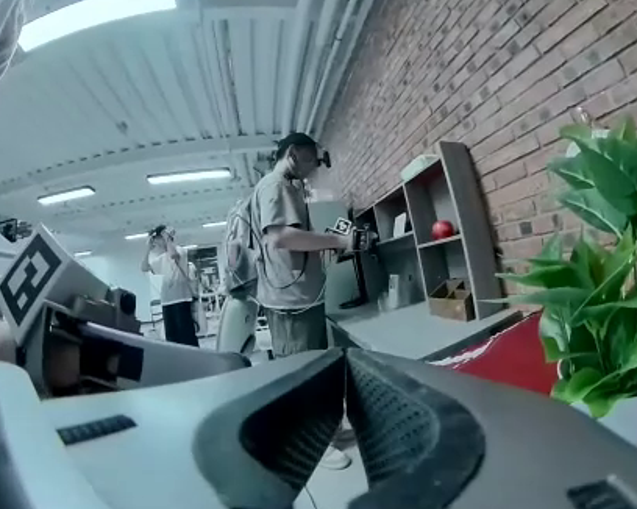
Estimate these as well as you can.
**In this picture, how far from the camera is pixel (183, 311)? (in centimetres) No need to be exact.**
238

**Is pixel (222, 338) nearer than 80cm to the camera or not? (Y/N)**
N

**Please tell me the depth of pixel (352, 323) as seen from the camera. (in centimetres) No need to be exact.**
100

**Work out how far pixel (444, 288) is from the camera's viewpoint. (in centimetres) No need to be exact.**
85

